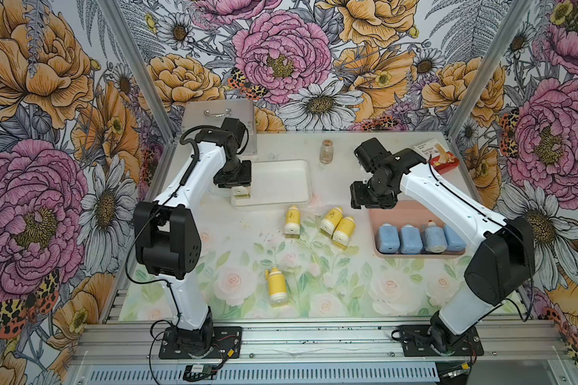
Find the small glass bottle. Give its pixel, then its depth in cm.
(326, 153), 112.7 cm
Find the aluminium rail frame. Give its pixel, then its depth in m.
(554, 339), 0.783 m
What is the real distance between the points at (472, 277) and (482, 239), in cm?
8.5
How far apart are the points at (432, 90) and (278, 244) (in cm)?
80.2
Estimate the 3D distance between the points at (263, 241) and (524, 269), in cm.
66.7
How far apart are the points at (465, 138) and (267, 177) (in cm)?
81.0
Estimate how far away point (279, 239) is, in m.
0.945
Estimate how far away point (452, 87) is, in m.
1.107
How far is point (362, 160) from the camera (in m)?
0.706
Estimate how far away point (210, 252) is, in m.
0.919
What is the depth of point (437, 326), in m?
0.674
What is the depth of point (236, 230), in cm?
98.4
